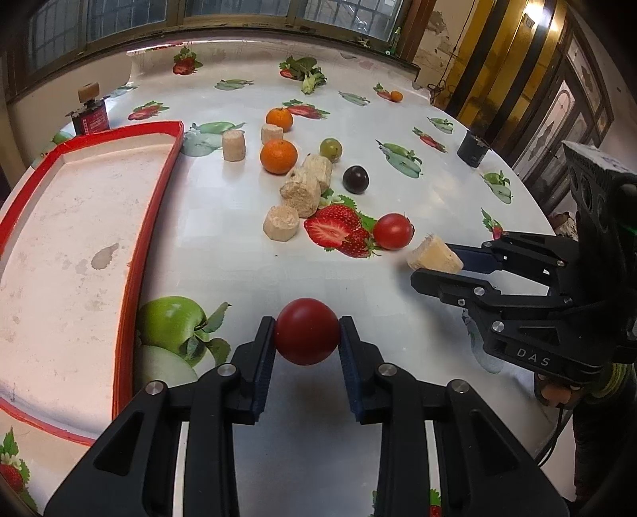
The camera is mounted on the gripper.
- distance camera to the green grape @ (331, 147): 9.8 in
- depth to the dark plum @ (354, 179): 9.0 in
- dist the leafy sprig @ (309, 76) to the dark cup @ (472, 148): 15.1 in
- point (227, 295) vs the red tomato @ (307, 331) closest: The red tomato @ (307, 331)
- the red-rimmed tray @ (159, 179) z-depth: 6.4 in
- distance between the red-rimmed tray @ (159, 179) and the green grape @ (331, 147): 7.0 in
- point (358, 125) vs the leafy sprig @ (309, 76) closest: Point (358, 125)
